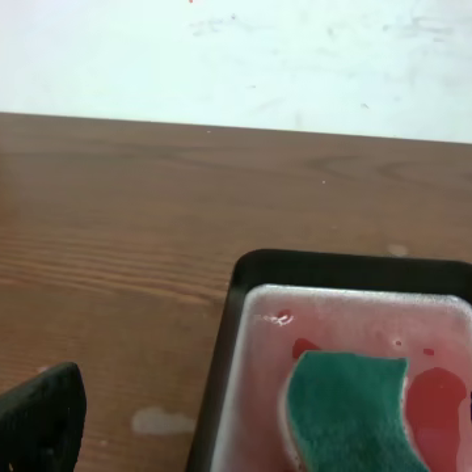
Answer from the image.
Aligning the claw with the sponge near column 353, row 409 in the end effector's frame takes 4.0 cm to the right and 11.4 cm down.
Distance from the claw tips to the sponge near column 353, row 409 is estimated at 15.3 cm.
